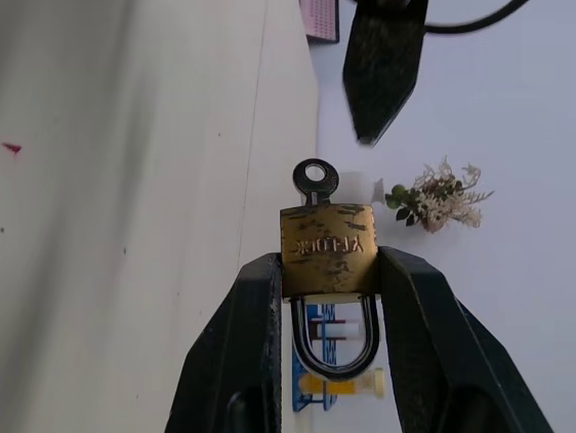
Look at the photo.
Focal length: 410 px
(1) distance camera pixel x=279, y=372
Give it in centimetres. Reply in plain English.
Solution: The distance between the lens and pixel x=279, y=372 is 7.1cm.
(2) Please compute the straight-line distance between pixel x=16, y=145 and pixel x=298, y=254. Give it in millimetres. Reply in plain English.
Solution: As the crow flies, pixel x=16, y=145 to pixel x=298, y=254 is 103mm.
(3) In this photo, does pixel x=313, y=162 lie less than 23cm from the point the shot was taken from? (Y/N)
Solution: Y.
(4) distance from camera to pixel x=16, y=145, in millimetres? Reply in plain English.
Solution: The distance between the lens and pixel x=16, y=145 is 132mm.
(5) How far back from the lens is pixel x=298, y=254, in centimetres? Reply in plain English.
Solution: In camera coordinates, pixel x=298, y=254 has a depth of 10.0cm.
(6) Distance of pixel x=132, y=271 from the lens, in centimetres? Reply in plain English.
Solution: Looking through the camera, pixel x=132, y=271 is about 19.9cm away.
